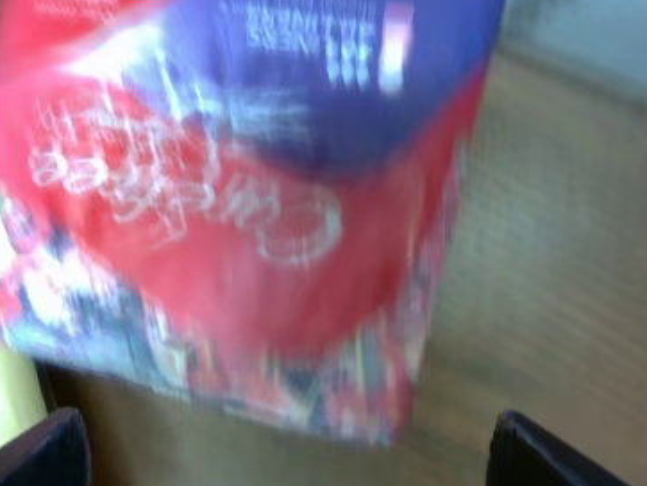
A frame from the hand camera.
Question: left/right distance from the fingertips to the snack bag at column 236, row 70
Report lengths in metres. Roughly is fine.
Answer: Left: 0.01 meters

Question: how far forward along the approach axis is the snack bag at column 236, row 70 relative to the finger tips
(1) 0.06 meters
(2) 0.20 meters
(3) 0.09 meters
(4) 0.13 meters
Answer: 1

Question: How far up or down in the gripper frame must the TCP shift to be aligned with the snack bag at column 236, row 70?
(1) up: 0.05 meters
(2) down: 0.05 meters
Answer: 1

